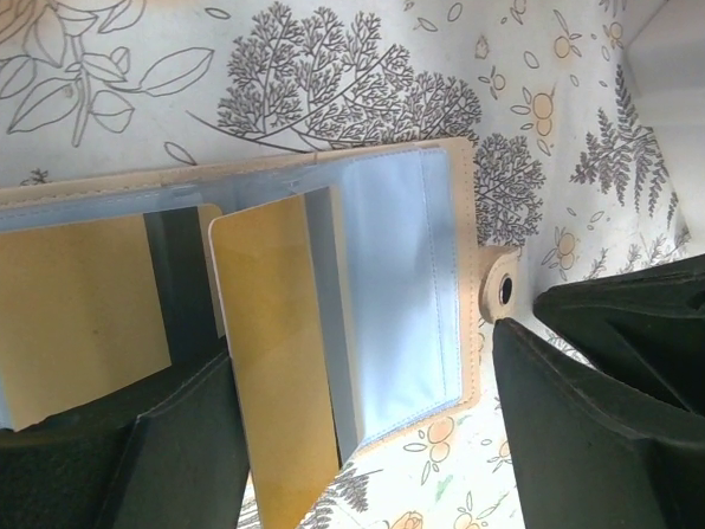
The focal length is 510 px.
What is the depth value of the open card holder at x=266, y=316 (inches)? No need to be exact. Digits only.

5

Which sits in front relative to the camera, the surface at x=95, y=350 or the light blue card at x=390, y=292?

surface at x=95, y=350

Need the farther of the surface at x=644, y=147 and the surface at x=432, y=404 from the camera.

surface at x=644, y=147

